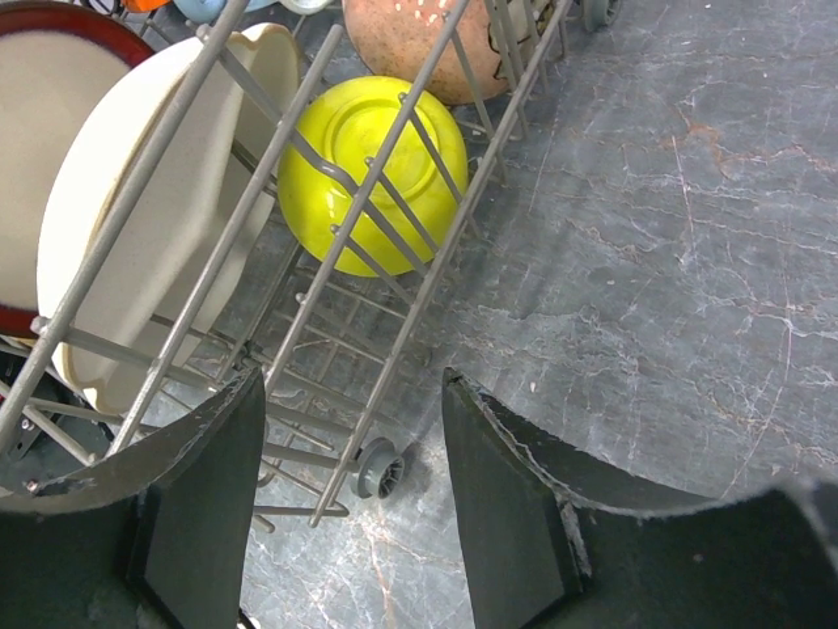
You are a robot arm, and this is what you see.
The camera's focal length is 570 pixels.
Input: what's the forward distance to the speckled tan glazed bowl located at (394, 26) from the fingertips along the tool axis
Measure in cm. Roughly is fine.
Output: Approximately 23 cm
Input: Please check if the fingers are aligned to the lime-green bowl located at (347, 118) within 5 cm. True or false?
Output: True
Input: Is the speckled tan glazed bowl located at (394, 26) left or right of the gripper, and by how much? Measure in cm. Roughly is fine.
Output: 2 cm right
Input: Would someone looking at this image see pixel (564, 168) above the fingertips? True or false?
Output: True
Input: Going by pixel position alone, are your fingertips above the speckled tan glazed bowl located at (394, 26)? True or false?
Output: False
